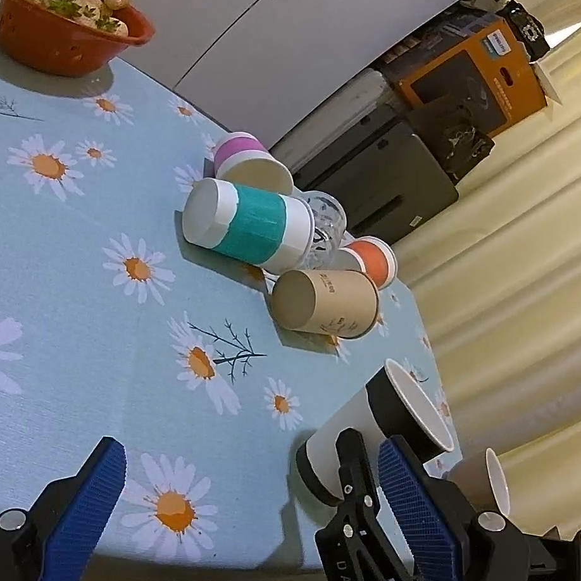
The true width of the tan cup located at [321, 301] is 0.055 meters.
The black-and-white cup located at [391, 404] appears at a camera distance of 0.216 meters.
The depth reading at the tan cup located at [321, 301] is 0.312 meters.
